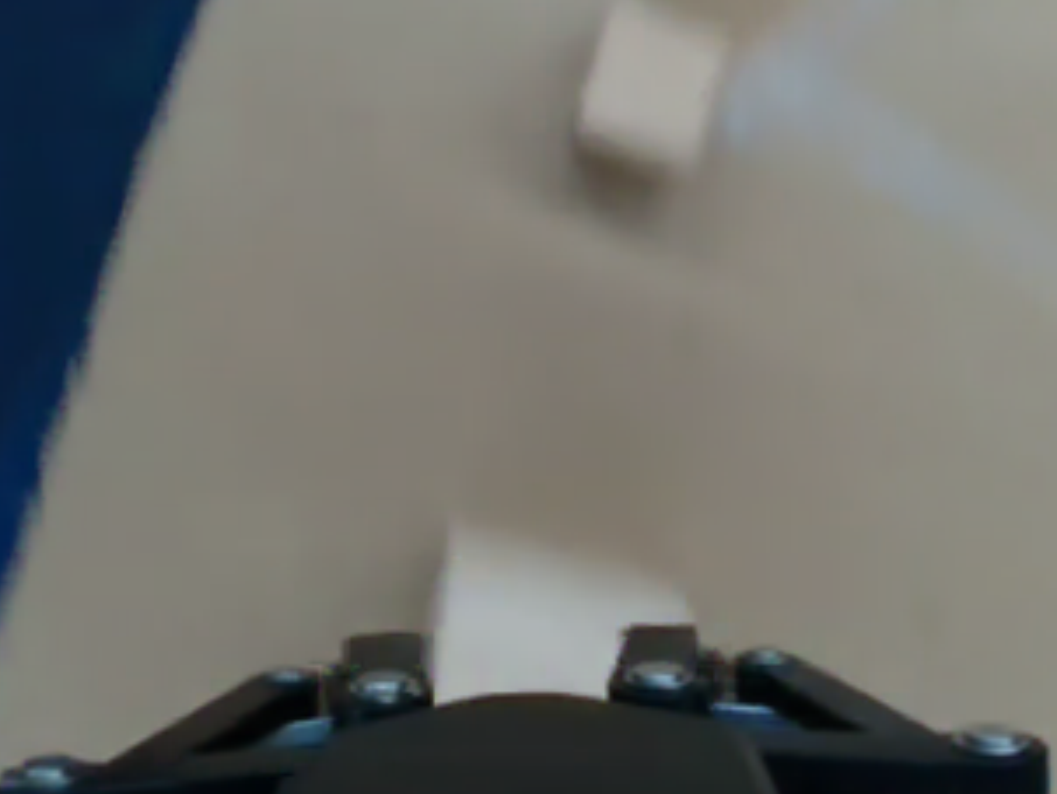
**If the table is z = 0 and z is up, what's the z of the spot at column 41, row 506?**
0.0 centimetres.

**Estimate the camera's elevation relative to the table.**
41.5 centimetres.

